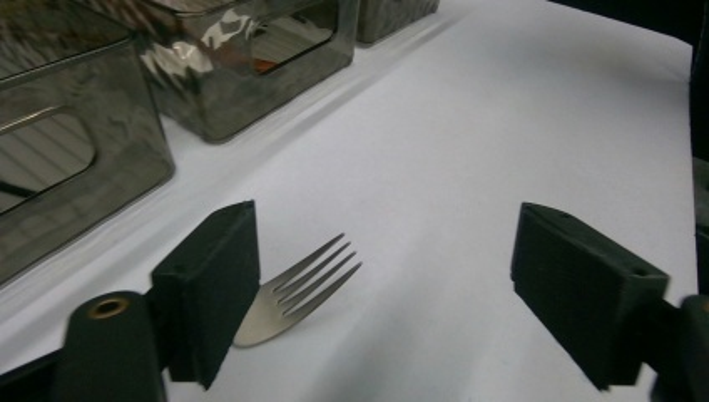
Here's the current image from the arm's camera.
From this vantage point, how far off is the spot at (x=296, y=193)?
199 millimetres
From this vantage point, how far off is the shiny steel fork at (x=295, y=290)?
160 millimetres
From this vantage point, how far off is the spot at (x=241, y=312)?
87 millimetres
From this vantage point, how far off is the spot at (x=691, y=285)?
189 millimetres
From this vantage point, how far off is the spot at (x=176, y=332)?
67 millimetres
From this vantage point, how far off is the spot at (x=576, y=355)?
74 millimetres
